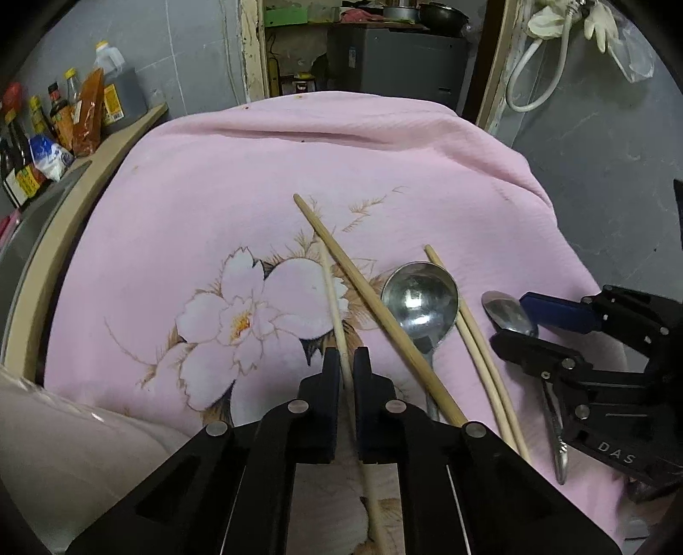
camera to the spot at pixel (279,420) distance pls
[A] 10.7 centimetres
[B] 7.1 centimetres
B

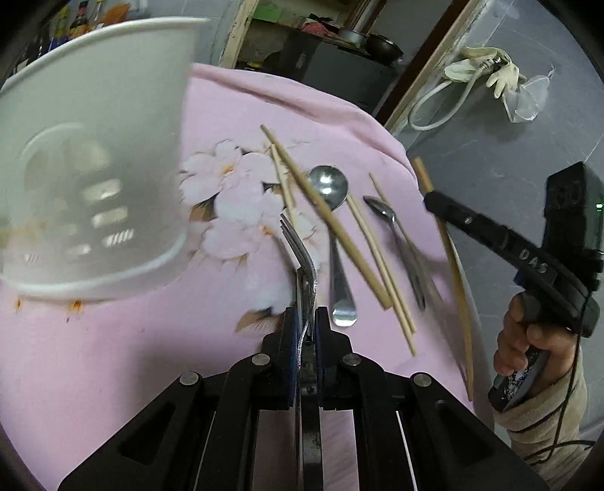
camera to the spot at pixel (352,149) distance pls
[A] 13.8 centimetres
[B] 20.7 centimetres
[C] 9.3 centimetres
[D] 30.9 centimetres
D

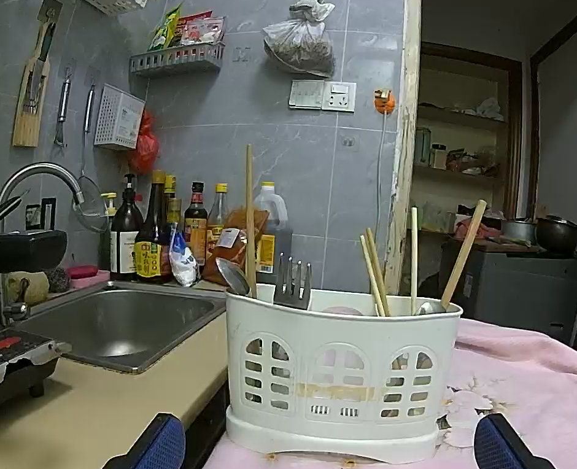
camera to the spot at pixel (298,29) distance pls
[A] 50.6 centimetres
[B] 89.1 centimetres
B

